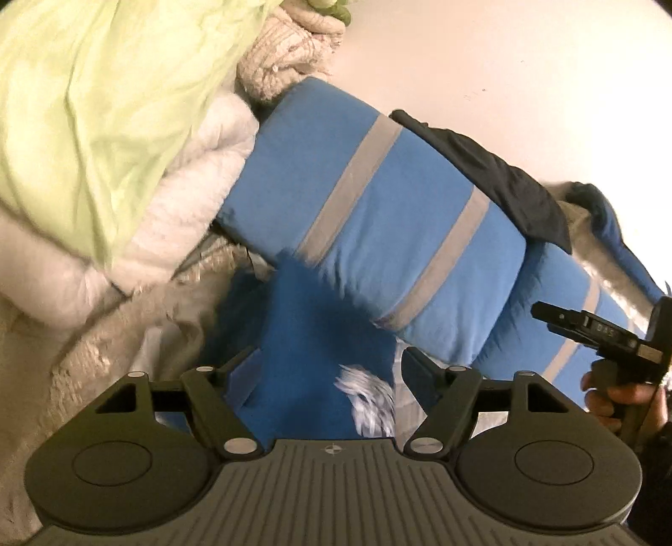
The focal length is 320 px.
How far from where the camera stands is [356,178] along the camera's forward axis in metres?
0.484

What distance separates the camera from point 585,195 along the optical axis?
0.633 metres

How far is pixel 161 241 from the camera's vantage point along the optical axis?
1.163 ft

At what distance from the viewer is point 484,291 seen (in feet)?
1.780

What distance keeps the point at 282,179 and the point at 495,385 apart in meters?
0.450

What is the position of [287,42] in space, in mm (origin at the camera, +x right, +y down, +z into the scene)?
(-74, -361, 390)

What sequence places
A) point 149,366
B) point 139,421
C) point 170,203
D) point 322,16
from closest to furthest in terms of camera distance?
point 139,421 < point 149,366 < point 170,203 < point 322,16

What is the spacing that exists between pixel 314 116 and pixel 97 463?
51.7 cm

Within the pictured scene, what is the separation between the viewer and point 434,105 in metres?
0.734

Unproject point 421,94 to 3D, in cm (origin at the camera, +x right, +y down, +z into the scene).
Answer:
(23.2, -48.4, 72.8)

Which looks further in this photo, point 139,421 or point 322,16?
point 322,16

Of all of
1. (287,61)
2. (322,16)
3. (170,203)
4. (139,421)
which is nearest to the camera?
(139,421)

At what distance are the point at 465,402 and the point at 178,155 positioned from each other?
1.181ft

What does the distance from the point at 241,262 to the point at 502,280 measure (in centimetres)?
48.2

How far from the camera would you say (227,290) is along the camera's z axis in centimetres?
44.4

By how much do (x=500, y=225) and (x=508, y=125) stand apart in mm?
399

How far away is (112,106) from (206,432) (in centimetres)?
21.2

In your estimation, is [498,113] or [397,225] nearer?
[397,225]

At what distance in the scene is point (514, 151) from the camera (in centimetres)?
73.0

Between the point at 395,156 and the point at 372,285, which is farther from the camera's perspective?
the point at 372,285

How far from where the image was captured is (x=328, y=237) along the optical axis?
50.7cm

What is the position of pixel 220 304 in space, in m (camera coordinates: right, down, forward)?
(-0.161, 0.043, 0.416)

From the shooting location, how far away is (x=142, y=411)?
0.064m
